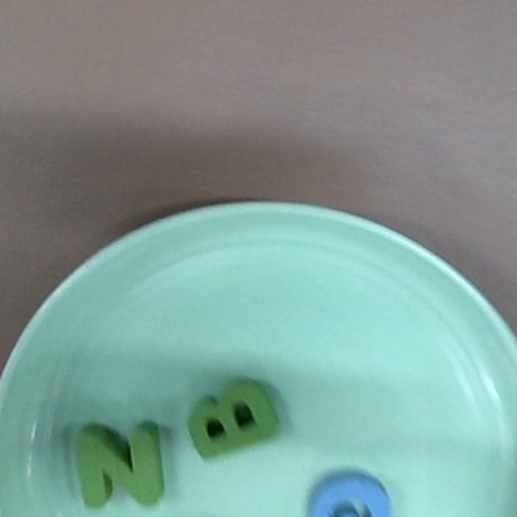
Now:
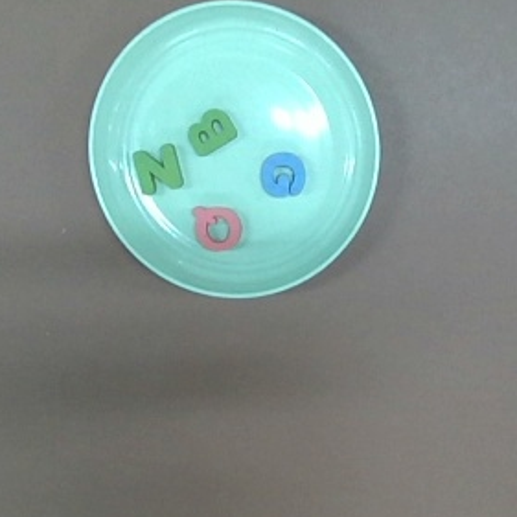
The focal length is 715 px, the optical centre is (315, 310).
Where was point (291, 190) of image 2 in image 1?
out of view
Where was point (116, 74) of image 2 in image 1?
[66, 304]
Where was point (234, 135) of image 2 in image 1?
[272, 431]
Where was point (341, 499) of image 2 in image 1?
out of view
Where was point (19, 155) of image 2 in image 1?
out of view
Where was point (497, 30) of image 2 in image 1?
out of view
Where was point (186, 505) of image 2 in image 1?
out of view
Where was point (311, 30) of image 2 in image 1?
[464, 293]
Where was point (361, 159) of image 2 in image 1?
[498, 516]
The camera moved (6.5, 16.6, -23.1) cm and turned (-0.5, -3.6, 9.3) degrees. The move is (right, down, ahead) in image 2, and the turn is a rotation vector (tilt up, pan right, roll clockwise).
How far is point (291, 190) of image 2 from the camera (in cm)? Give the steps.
In image 1: out of view, so can't triangulate
Depth: about 50.4 cm
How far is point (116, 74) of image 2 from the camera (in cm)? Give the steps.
In image 1: (66, 304)
Lens distortion: small
With the camera's turn undone = (66, 304) rotated by (0.5, 3.6, -9.3) degrees = (117, 334)
Parallax in y = 334 - 74 = 260 px
Pixels from centre = 334 - 310 = 24 px
Depth = (focal length * move down - pixels from centre * move ahead) / parallax = (715 * 16.6 - 24 * (-23.1)) / 260 = (11869 - (-554.4)) / 260 = 12423.4 / 260 = 47.8 cm
